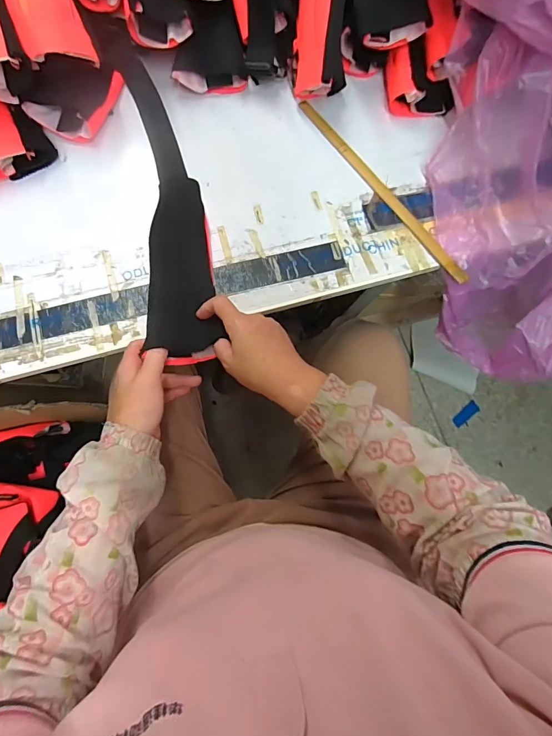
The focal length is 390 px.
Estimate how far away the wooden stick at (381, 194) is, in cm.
52.8
